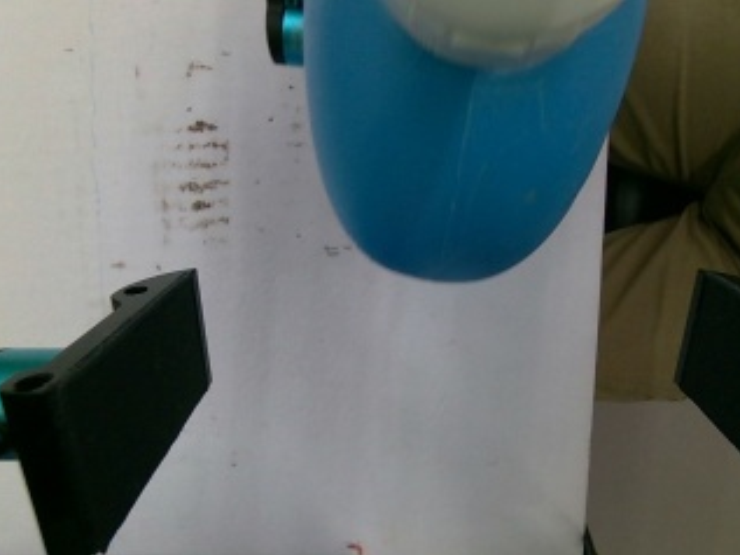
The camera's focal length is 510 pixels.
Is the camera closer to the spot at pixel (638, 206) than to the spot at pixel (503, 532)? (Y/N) N
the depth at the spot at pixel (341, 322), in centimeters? ~30.5 cm
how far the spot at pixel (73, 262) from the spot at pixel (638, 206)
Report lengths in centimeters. ~51.4 cm
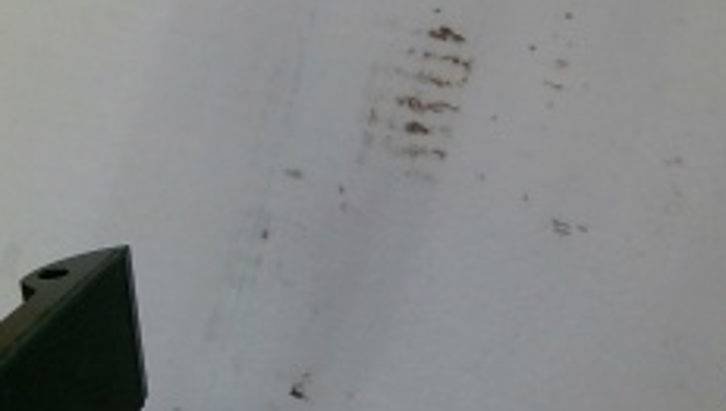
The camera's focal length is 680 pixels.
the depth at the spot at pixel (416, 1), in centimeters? ~32.4 cm
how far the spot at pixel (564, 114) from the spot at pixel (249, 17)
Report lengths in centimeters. ~15.3 cm
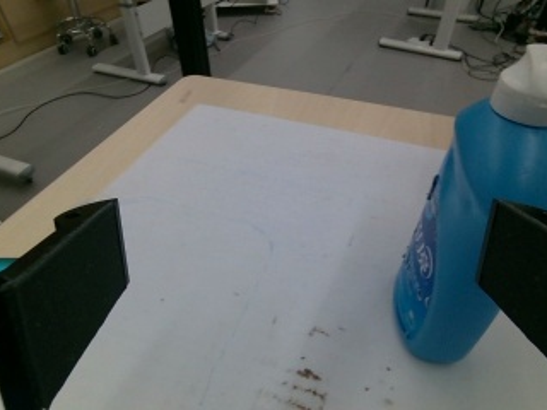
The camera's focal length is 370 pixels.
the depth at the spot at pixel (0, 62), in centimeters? ~222.8 cm
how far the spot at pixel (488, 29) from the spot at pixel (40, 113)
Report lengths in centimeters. ~284.0 cm
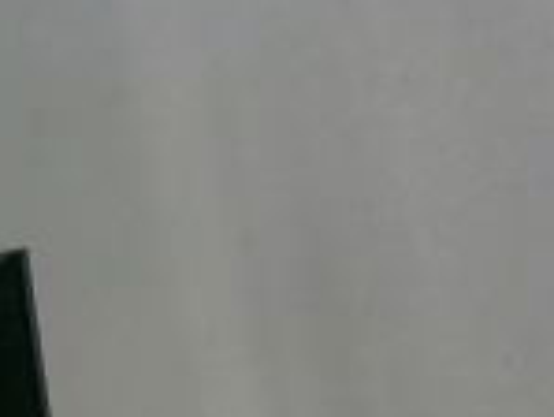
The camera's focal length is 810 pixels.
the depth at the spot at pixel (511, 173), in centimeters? ~22.8 cm
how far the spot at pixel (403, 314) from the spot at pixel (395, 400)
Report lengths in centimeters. ~2.4 cm
